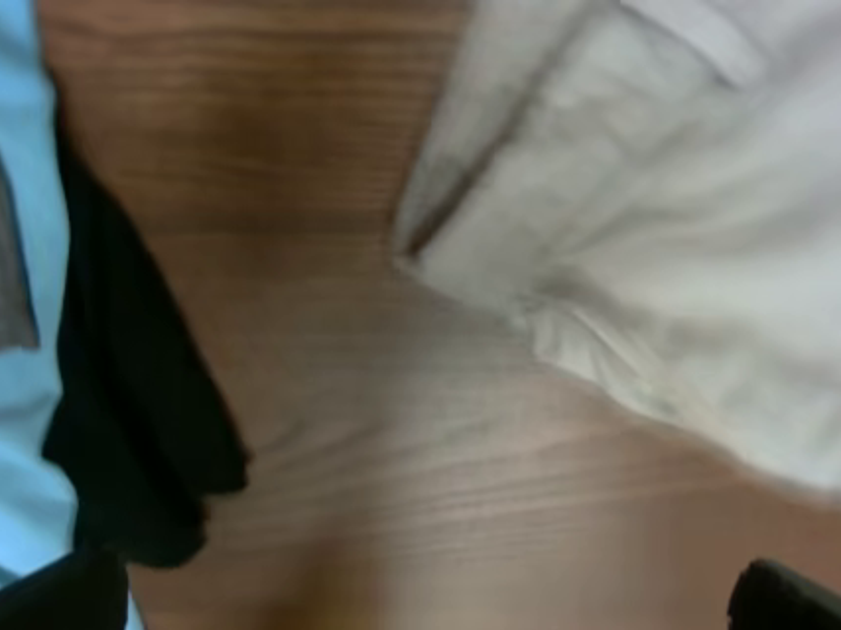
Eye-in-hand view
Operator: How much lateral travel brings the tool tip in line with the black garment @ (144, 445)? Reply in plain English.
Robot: Probably 11.6 centimeters left.
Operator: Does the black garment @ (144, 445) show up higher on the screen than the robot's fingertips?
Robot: Yes.
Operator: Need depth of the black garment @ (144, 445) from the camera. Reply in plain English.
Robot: About 25.6 centimeters.
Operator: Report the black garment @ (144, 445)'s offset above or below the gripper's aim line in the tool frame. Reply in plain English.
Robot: It's 7.3 centimeters down.
